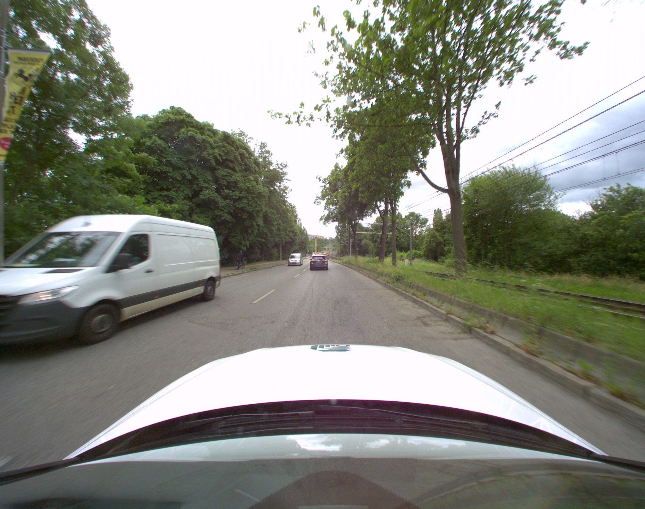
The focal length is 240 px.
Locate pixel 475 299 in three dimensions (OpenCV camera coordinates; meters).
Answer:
(3.35, 1.03, 5.43)

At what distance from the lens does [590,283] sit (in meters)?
14.6

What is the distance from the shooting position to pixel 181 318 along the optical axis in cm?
582

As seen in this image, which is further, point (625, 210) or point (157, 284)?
point (625, 210)

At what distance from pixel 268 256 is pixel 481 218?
3384 cm

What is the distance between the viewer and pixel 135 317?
515cm

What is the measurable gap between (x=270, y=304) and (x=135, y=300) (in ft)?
10.6

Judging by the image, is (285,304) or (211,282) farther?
(211,282)

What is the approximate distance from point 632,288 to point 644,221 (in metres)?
3.65

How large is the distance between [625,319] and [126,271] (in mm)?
8987

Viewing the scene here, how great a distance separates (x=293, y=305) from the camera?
7.13 m

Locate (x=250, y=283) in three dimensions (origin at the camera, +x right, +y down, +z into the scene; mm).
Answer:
(-4177, 1649, 13110)

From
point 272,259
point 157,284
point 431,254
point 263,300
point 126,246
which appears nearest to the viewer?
point 157,284

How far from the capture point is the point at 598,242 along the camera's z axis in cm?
1607

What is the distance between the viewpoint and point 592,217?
17.7m

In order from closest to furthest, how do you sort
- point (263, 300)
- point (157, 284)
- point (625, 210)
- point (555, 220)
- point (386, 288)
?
point (157, 284), point (263, 300), point (386, 288), point (625, 210), point (555, 220)

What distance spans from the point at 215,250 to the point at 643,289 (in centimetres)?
2117

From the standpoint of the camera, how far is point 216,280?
870cm

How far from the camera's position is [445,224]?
136ft

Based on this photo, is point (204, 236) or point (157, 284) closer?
point (157, 284)

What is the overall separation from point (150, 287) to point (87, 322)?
134 centimetres

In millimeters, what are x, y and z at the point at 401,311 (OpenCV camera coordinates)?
(1979, 1515, 6380)

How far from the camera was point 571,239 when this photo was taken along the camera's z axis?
57.4 feet
